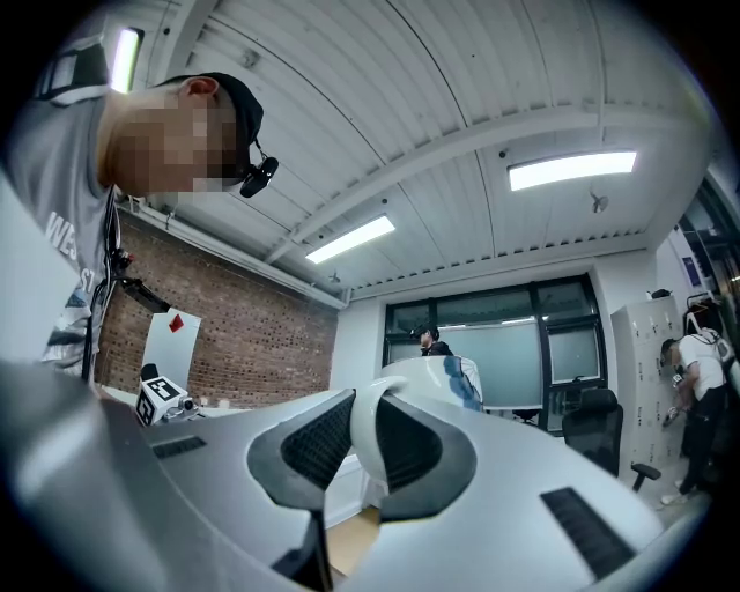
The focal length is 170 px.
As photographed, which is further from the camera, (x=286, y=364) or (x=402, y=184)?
(x=286, y=364)

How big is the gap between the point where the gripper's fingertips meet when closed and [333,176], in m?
1.896

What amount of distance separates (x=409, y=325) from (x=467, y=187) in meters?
2.518

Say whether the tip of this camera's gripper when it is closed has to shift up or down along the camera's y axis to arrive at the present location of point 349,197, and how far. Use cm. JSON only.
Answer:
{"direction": "up", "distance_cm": 106.1}

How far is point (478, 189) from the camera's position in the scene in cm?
135.2

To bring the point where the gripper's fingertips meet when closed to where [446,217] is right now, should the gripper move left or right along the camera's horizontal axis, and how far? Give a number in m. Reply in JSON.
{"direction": "right", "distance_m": 0.913}

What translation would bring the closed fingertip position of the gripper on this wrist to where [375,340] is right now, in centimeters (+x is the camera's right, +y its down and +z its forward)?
(16.2, 61.8, 317.2)

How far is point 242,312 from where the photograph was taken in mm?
2443

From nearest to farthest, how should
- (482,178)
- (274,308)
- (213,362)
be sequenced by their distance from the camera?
(482,178), (213,362), (274,308)

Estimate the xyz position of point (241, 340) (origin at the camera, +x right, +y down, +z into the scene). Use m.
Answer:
(-1.963, 0.550, 2.373)

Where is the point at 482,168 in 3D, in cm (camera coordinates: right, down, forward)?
(102.0, -120.9, 114.7)

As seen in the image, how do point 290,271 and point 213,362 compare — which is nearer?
point 213,362

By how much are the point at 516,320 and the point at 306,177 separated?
3313 millimetres

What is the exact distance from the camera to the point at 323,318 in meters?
3.746

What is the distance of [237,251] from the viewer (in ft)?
7.012

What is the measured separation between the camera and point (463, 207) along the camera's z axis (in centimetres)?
159.5

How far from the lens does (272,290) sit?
114.41 inches

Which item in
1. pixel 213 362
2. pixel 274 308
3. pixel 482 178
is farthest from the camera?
pixel 274 308

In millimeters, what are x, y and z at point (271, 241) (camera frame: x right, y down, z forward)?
(-1491, -999, 2446)

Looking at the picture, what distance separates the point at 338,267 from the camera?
3.076 meters

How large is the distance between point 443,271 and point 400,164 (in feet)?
6.385

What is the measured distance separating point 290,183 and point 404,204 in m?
1.209

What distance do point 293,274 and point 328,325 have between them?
1.345 metres

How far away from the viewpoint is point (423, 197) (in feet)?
5.151

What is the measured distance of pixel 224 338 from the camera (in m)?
2.181

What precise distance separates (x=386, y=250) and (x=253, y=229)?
199.0 cm

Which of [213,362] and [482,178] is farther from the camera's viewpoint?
[213,362]
